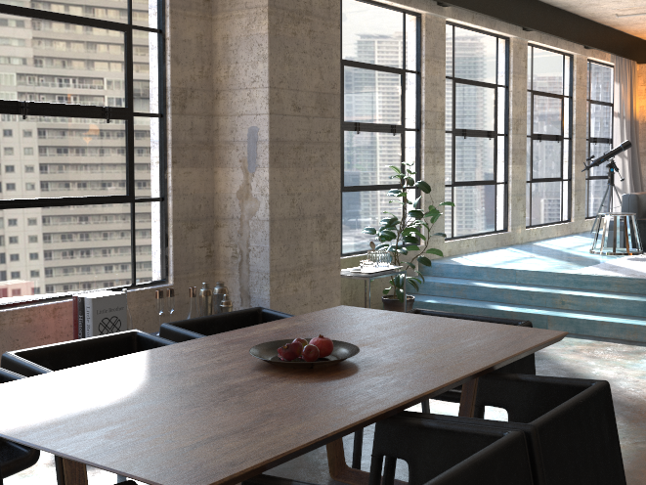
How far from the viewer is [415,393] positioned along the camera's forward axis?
2957 mm

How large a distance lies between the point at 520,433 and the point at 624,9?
35.0ft

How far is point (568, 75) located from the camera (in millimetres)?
12836

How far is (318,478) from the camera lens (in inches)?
168

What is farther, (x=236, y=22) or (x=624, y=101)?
(x=624, y=101)

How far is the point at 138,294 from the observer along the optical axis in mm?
6319

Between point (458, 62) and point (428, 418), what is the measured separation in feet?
25.7

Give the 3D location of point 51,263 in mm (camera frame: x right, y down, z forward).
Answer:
(-1799, 137, 5800)

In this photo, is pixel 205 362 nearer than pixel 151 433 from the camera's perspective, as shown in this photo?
No

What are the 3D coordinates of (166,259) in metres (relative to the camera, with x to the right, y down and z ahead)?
(-1.18, 0.13, 6.58)

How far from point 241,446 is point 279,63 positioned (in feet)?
14.9

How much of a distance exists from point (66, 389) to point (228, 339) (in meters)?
0.95

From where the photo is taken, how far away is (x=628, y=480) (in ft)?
13.8

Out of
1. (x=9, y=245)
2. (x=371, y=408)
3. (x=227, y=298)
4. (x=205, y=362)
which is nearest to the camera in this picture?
(x=371, y=408)

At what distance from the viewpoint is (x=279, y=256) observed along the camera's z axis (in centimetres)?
668

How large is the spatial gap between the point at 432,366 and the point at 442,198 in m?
6.60

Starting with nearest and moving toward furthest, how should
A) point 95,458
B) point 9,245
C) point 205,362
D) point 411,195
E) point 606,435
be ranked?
point 95,458
point 606,435
point 205,362
point 9,245
point 411,195

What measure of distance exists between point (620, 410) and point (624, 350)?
5.88 ft

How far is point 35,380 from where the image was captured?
317 cm

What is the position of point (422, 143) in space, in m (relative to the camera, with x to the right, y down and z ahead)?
(1.09, -1.09, 9.45)

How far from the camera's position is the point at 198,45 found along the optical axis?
21.8 feet

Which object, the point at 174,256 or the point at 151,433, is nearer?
the point at 151,433

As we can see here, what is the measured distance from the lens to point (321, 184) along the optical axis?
704 cm
